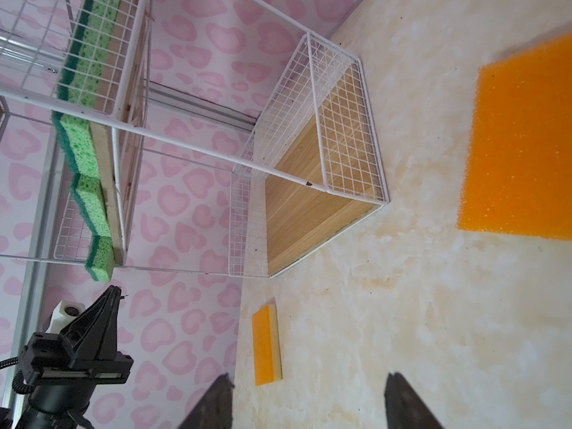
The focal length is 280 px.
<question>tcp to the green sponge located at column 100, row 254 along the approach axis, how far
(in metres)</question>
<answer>Approximately 0.228m.</answer>
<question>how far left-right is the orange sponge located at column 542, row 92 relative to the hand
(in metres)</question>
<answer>Roughly 0.147m to the right.</answer>
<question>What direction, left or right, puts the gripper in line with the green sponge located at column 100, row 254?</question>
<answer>That's left.</answer>
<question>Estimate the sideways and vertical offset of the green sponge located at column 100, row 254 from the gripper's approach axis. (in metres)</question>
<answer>Move 0.242m to the left and 0.089m down.</answer>
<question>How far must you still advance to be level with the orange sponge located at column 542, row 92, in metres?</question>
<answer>Close to 0.127m.</answer>
